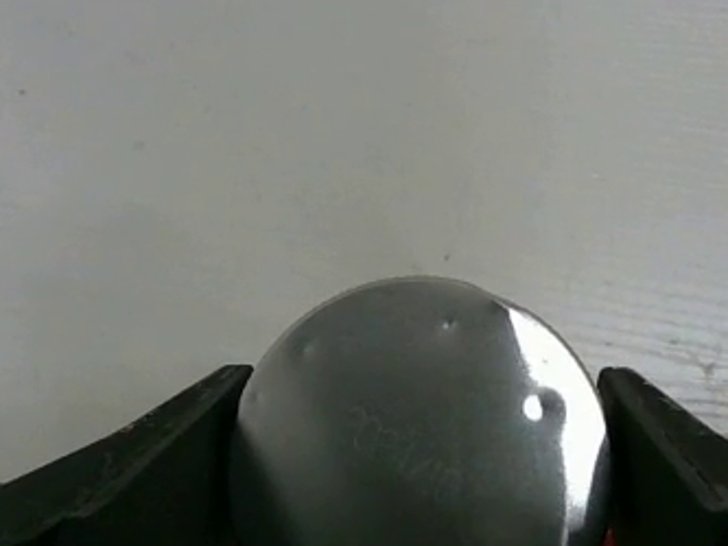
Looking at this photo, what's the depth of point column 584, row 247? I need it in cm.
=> 27.6 cm
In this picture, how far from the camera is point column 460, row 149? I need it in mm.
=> 288 mm
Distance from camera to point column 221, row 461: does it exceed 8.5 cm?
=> yes
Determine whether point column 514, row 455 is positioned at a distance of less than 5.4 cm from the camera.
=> no
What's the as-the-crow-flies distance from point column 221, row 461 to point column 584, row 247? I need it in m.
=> 0.178 m
